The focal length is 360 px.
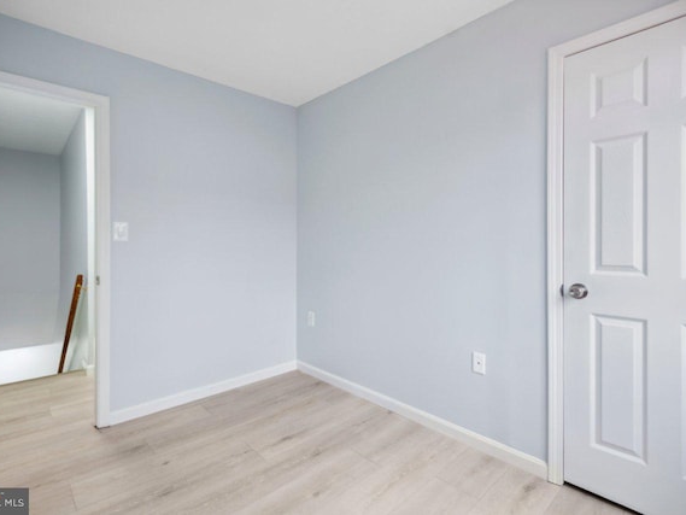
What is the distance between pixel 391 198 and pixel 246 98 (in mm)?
1453

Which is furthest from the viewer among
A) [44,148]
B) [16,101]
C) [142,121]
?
[44,148]

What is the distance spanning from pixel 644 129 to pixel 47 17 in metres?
2.89

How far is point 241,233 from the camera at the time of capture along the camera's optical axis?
285 centimetres

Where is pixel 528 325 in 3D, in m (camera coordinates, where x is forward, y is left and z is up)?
(1.83, -0.92, -0.34)

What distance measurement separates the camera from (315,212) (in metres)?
3.03

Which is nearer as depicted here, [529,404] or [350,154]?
[529,404]

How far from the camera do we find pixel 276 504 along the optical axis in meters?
1.56

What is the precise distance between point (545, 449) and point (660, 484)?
411 mm

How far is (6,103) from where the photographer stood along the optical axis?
340 centimetres

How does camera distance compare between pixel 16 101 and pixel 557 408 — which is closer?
pixel 557 408

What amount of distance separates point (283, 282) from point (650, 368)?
95.3 inches

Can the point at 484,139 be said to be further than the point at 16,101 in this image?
No

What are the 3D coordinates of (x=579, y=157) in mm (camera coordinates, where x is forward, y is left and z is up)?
(1658, -1057, 449)

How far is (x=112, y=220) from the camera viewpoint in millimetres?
2205

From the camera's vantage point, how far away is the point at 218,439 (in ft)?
6.82

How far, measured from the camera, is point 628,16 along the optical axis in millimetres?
1518

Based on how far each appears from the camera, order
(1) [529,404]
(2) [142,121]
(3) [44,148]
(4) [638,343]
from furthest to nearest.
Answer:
(3) [44,148] > (2) [142,121] > (1) [529,404] > (4) [638,343]

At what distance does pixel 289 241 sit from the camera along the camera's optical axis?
3.18 metres

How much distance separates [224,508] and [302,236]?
2.06 metres

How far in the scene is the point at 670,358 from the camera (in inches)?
57.2

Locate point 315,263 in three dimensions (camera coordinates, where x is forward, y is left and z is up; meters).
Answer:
(3.05, 0.24, -0.05)

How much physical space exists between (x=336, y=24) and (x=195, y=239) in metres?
1.66
